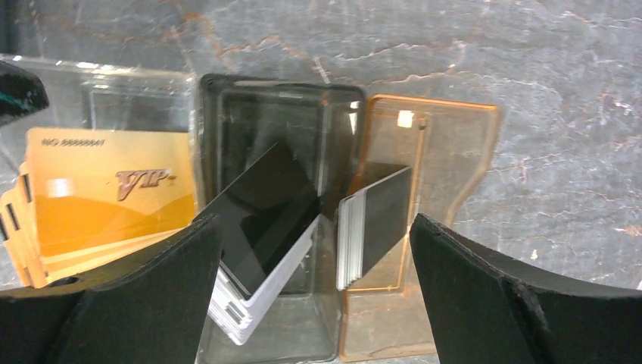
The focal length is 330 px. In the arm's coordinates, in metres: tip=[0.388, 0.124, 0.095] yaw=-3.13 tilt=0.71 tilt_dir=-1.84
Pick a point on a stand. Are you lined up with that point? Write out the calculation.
Stand: at (454, 151)
Where the gripper would land if it went straight down: (291, 186)
Error right in the image ≈ 0.131 m
Error up in the image ≈ 0.018 m
Image right, in the arm's axes = (cos(yaw), sin(yaw)) = (cos(-3.13), sin(-3.13)) = (-1.000, -0.012)
Image up, in the arm's axes = (-sin(yaw), cos(yaw)) = (0.012, -1.000)
Move = error right × image right + error up × image up = 0.131 × (-1.000, -0.012) + 0.018 × (0.012, -1.000) = (-0.131, -0.020) m
Goal = tip + move = (0.388, 0.124) + (-0.131, -0.020) = (0.257, 0.104) m
Distance to move = √((-0.131)² + (-0.020)²) = 0.133 m
Lined up (within 0.02 m)? 0.133 ≥ 0.02, so no
